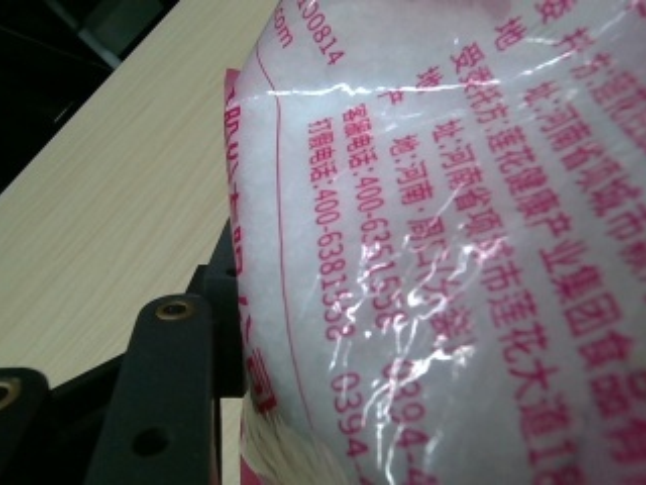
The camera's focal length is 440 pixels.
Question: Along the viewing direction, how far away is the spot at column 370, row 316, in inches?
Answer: 2.6in

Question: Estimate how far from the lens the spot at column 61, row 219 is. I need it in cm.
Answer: 34.7cm

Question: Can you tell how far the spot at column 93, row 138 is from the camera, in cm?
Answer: 38.9cm

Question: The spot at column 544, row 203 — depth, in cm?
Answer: 6.3cm

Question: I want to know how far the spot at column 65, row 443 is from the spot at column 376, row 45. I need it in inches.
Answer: 3.5in

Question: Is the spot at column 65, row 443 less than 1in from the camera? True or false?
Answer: False

